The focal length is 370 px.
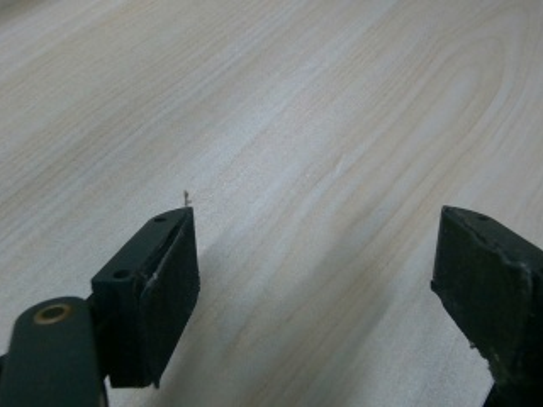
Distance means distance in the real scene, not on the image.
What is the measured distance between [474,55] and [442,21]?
2.2 cm

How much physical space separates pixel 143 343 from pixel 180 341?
4.4 cm

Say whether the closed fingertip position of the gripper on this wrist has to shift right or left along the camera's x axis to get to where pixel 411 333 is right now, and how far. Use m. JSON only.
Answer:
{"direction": "right", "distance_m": 0.029}

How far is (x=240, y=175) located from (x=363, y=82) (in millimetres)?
66

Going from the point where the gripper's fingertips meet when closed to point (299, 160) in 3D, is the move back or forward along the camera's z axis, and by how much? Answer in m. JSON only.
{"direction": "forward", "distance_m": 0.020}

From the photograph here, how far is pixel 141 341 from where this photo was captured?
6.6 cm

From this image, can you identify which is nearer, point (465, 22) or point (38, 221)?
point (38, 221)

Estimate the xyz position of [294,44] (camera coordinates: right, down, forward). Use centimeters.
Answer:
(1.0, -6.6, 15.2)

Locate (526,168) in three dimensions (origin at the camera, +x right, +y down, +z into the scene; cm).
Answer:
(10.1, -1.4, 14.0)

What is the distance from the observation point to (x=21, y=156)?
4.90 inches

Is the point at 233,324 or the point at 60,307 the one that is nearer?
the point at 60,307

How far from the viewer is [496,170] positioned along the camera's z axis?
0.453 feet

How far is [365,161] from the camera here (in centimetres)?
13.5

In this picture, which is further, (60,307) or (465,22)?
(465,22)

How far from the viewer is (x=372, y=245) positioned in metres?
0.123

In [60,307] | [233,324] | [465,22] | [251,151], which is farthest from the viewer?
[465,22]

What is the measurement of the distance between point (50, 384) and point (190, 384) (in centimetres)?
6.0

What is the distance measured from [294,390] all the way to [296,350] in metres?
0.011

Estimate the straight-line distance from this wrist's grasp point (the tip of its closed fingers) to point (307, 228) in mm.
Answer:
11

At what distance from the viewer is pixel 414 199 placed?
0.428ft

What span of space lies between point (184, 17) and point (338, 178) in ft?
0.303

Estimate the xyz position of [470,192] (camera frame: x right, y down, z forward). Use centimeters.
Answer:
(7.4, -0.4, 13.4)

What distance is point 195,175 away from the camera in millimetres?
127

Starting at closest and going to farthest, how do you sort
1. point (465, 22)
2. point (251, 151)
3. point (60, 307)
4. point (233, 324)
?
point (60, 307), point (233, 324), point (251, 151), point (465, 22)

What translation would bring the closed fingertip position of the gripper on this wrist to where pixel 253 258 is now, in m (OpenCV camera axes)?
(-0.021, 0.010, 0.005)

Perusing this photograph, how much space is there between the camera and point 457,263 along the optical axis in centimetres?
8.2

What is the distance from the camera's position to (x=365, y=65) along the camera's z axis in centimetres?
15.1
